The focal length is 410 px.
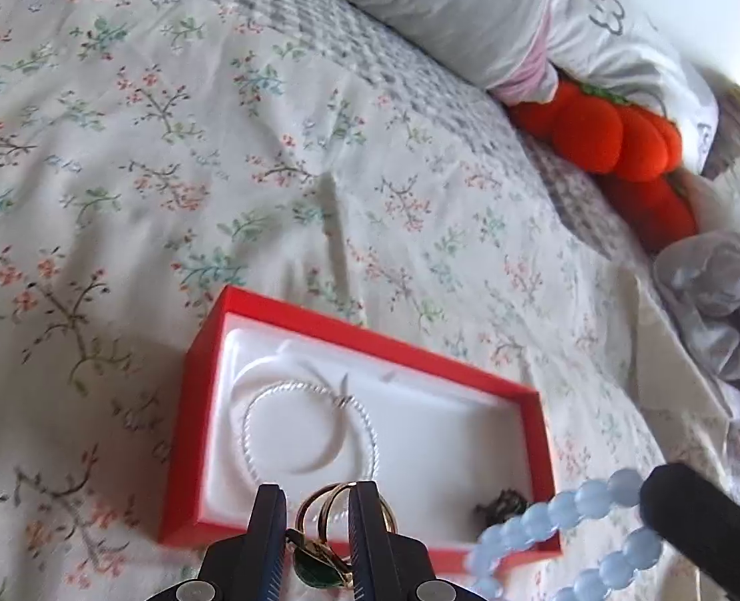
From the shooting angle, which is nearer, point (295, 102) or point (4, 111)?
point (4, 111)

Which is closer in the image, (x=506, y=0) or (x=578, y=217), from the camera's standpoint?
(x=506, y=0)

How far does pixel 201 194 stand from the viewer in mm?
283

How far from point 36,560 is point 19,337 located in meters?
0.09

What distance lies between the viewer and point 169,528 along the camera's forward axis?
149 mm

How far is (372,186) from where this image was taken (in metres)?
0.41

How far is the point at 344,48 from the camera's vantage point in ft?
1.48

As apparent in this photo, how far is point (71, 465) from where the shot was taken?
15.1 cm

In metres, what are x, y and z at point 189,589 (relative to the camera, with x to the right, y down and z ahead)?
(-0.031, 0.050, 0.070)

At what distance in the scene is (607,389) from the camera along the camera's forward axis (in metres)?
0.46

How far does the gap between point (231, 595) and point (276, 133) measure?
0.34 m

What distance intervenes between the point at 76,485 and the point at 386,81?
44.2cm

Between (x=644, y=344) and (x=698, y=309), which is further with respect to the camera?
(x=698, y=309)

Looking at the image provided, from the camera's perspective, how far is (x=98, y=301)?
0.20m

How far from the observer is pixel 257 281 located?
10.15 inches

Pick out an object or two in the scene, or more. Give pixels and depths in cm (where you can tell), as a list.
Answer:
- red jewelry box (187,422)
- green stone (322,555): 11.3 cm
- pale blue bead bracelet (556,522)
- silver bangle (255,412)
- orange plush (616,142): 72.1 cm

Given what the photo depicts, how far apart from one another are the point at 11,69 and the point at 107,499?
305 millimetres

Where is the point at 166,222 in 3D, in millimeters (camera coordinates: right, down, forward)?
(-110, -45, 247)
